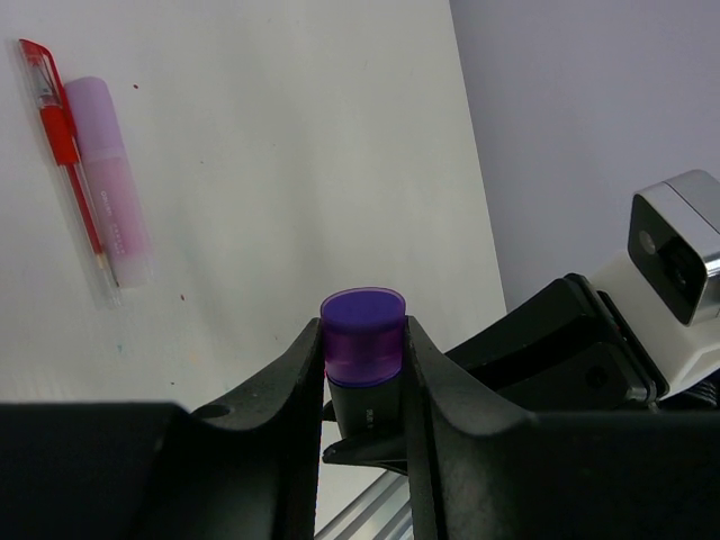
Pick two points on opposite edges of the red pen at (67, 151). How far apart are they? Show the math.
Real size: about 14.4 cm
Endpoints: (31, 42), (117, 301)
Apparent size = sqrt((117 - 31)^2 + (301 - 42)^2) = 273 px
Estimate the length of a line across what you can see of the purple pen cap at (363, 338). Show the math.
Real size: about 3.1 cm
Endpoints: (363, 288), (363, 386)
Apparent size = 386 - 288 = 98 px
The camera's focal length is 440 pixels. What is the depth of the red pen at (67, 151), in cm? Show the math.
Distance from the camera = focal length * real size / apparent size = 440 * 14.4 / 273 = 23.2 cm
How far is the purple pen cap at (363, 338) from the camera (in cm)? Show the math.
Distance from the camera = focal length * real size / apparent size = 440 * 3.1 / 98 = 13.9 cm
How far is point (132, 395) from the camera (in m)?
0.253
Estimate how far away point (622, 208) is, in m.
0.668
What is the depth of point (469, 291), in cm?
63.2
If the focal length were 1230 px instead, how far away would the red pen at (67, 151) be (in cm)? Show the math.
Distance from the camera = focal length * real size / apparent size = 1230 * 14.4 / 273 = 64.9 cm
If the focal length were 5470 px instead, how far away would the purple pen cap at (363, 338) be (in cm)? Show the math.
Distance from the camera = focal length * real size / apparent size = 5470 * 3.1 / 98 = 173.0 cm
